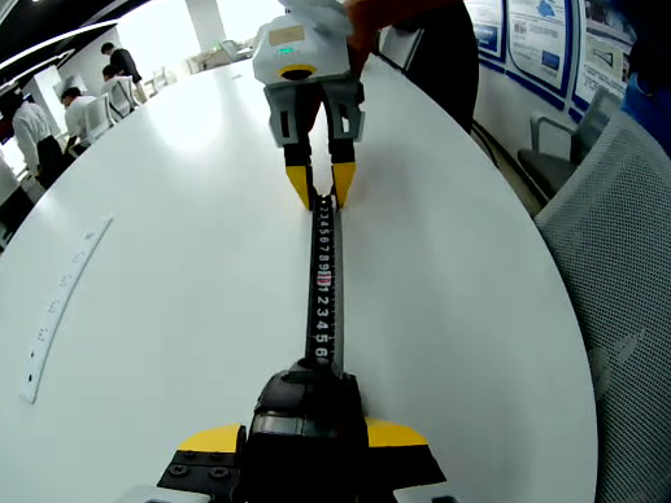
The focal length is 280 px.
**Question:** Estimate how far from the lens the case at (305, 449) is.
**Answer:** 7 centimetres

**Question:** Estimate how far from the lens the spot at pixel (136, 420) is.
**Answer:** 14 centimetres

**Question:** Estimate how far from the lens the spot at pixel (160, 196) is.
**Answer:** 33 centimetres

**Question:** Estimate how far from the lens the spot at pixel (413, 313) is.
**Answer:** 19 centimetres

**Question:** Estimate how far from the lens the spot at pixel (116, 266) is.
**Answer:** 25 centimetres

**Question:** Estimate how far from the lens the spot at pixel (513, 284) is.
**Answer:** 20 centimetres

